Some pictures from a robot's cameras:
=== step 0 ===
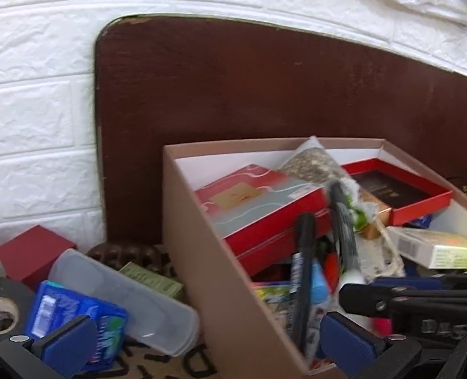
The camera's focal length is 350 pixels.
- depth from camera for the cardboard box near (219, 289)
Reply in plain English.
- Depth: 0.233 m.
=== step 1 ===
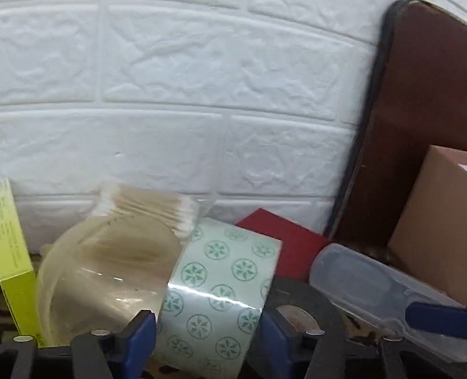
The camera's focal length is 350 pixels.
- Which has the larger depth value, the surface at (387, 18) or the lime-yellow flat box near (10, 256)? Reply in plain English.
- The surface at (387, 18) is the more distant one.
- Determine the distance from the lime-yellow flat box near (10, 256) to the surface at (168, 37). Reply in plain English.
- Roughly 0.174 m.
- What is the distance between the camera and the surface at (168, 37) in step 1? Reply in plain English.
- It's about 0.229 m away.
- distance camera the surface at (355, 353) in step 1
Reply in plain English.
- 0.089 m, roughly.
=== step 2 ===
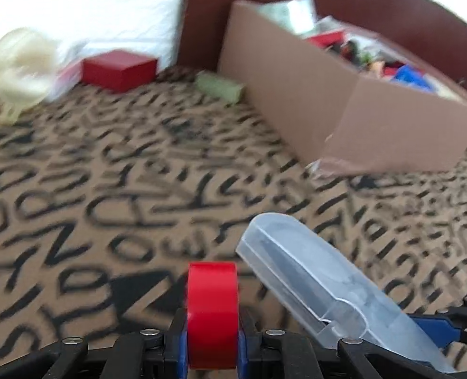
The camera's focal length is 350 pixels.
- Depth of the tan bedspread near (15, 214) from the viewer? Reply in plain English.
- About 0.225 m from the camera.
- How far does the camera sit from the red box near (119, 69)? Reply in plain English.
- It's 0.395 m away.
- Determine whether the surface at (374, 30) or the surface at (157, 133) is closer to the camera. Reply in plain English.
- the surface at (157, 133)
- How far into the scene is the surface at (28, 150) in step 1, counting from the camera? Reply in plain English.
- Estimated at 0.234 m.
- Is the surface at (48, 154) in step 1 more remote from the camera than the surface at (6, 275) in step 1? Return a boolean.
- True
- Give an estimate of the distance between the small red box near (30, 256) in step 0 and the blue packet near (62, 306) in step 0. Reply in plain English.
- ~0.122 m
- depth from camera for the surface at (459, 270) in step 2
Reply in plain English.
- The surface at (459, 270) in step 2 sits about 0.298 m away.
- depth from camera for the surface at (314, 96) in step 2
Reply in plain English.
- It's about 0.340 m away.
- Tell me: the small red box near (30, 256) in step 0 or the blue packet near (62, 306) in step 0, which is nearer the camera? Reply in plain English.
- The blue packet is closest.
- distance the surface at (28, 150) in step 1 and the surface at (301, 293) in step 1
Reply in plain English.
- Roughly 0.221 m.
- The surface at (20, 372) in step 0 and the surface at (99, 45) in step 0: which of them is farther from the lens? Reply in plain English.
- The surface at (99, 45) in step 0 is the farther one.
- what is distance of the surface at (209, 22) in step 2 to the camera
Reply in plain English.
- Roughly 0.481 m from the viewpoint.
